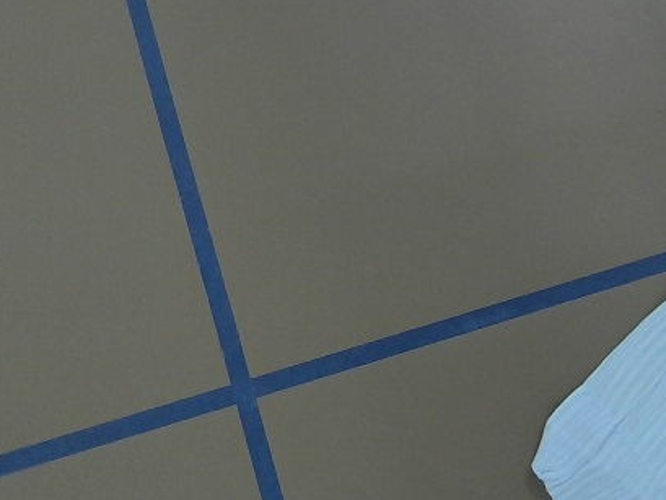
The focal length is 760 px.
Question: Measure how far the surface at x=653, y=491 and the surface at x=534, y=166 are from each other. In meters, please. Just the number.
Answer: 0.174

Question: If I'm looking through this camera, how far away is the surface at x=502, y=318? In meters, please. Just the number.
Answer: 0.387

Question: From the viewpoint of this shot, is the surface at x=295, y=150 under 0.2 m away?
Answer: nope

